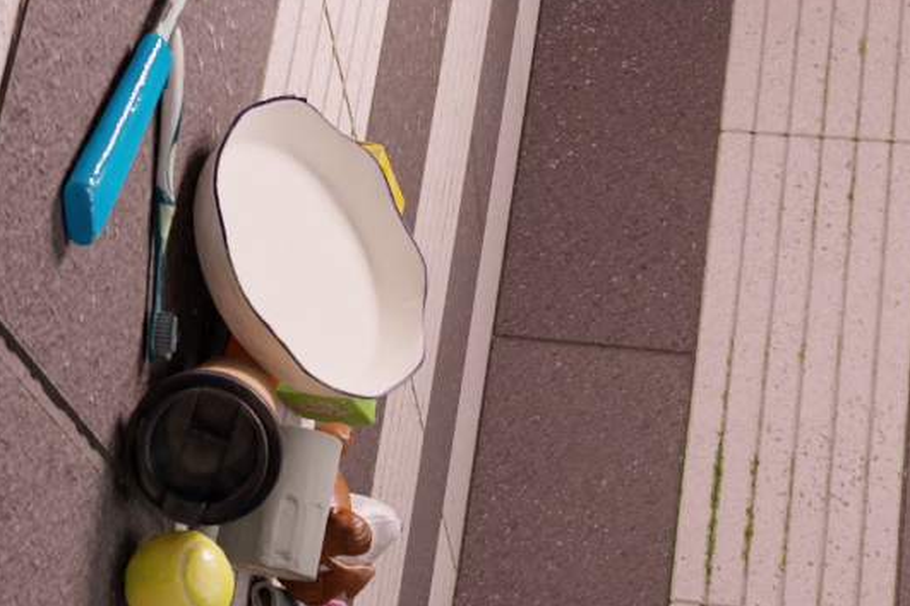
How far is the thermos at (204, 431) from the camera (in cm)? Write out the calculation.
Edges: (215, 358), (214, 525)
Real size across the line of sight ≈ 10.1 cm
Size in the image = √((215 - 214)² + (525 - 358)²) = 167 px
Focal length ≈ 1570 px
Distance = focal length × real size / size in the image = 1570 × 10.1 / 167 = 95.0 cm
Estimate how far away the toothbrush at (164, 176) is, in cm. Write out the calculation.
Edges: (175, 27), (160, 362)
Real size across the line of sight ≈ 19.5 cm
Size in the image = √((175 - 160)² + (362 - 27)²) = 335 px
Distance = focal length × real size / size in the image = 1570 × 19.5 / 335 = 91.4 cm
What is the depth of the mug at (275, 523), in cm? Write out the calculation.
Edges: (291, 425), (258, 576)
Real size across the line of sight ≈ 11.0 cm
Size in the image = √((291 - 258)² + (576 - 425)²) = 155 px
Distance = focal length × real size / size in the image = 1570 × 11.0 / 155 = 111.4 cm
